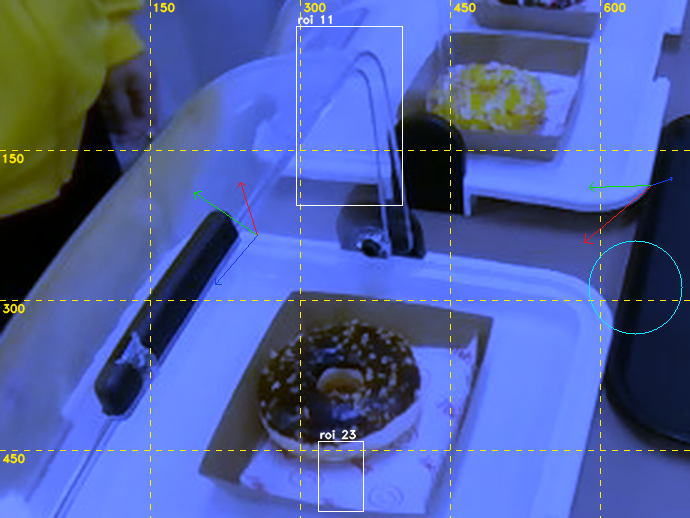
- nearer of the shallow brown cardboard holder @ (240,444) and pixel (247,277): shallow brown cardboard holder @ (240,444)
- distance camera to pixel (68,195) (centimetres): 85.6
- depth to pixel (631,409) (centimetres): 49.0
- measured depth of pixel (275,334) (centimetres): 54.5
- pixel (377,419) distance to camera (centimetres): 48.0
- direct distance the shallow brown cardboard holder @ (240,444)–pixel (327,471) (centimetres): 5.2
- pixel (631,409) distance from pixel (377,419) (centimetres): 14.7
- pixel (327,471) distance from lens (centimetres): 49.0
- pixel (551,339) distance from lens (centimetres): 53.9
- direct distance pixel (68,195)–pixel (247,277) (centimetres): 31.5
